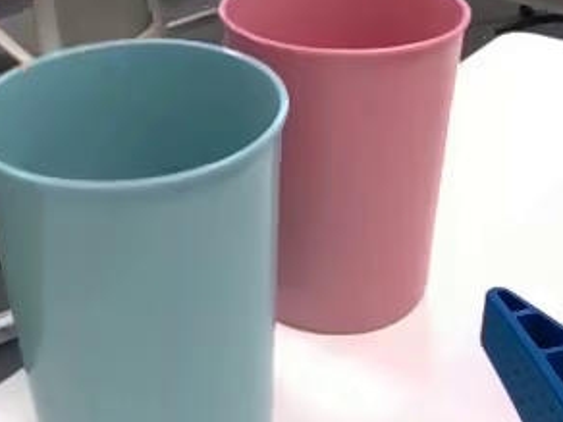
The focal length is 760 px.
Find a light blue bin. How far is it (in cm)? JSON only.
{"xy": [135, 226], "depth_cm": 32.8}
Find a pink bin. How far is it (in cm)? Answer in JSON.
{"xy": [371, 81], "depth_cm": 44.2}
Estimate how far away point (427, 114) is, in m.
0.472
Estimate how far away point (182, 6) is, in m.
3.549
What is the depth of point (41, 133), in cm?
44.7
